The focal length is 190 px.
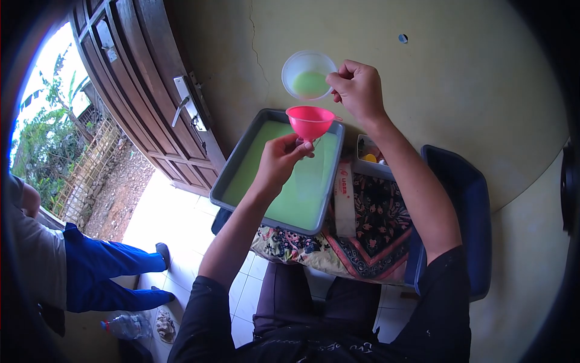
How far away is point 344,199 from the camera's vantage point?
0.56 meters

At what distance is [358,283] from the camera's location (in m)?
0.69

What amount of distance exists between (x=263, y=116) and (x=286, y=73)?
36.9cm

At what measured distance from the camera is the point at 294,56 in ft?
0.79

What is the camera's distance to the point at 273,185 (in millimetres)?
306

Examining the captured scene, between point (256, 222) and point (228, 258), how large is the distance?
0.288 feet

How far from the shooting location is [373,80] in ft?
0.69

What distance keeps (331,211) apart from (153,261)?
110.3cm

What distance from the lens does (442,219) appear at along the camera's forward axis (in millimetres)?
210

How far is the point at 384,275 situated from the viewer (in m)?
0.46

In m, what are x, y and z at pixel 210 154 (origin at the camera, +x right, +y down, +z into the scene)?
(-0.370, -0.153, 0.766)

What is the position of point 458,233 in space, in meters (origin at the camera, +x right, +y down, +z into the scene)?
(0.274, 0.074, 0.206)

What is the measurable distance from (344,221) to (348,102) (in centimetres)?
37.8

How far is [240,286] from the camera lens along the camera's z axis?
1035mm

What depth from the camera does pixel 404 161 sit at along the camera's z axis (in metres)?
0.23

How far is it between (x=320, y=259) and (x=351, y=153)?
15.29 inches

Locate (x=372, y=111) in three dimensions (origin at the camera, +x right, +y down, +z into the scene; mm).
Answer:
(111, -107, 224)

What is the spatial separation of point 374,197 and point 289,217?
32.2cm
